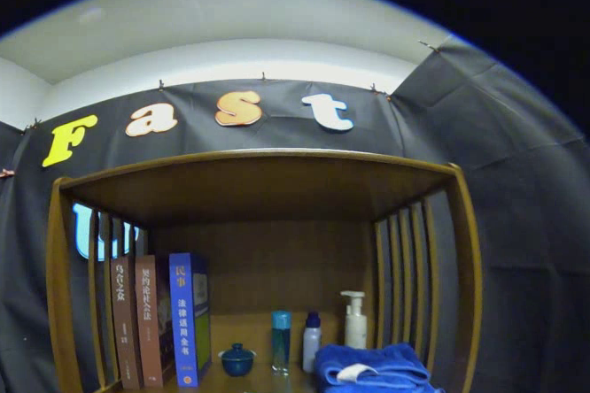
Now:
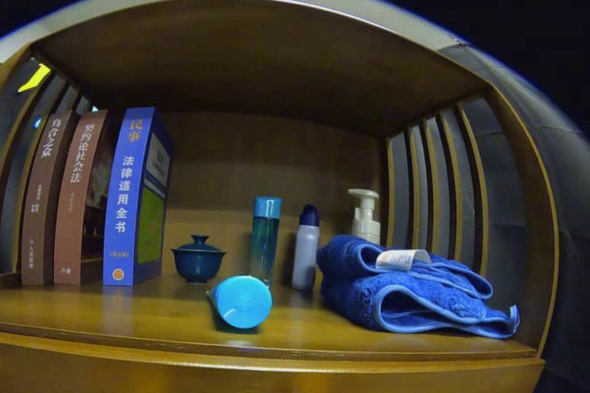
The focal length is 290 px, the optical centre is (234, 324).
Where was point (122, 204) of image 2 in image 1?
[184, 336]
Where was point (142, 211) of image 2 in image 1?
[197, 335]
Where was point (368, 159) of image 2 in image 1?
[361, 243]
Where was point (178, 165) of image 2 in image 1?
[213, 278]
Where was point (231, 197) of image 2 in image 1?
[256, 301]
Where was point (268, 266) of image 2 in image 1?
[286, 359]
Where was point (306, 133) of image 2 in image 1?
[307, 236]
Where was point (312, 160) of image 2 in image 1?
[314, 262]
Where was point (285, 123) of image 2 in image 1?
[289, 230]
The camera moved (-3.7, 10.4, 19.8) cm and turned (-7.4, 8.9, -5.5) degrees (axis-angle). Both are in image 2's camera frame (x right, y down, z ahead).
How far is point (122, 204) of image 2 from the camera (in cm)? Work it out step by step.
Match in image 1: (184, 336)
Lens distortion: too large to triangulate
Depth by eye ≈ 29.8 cm
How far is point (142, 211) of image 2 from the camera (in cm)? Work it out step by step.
Match in image 1: (197, 335)
Lens distortion: too large to triangulate
Depth by eye ≈ 32.5 cm
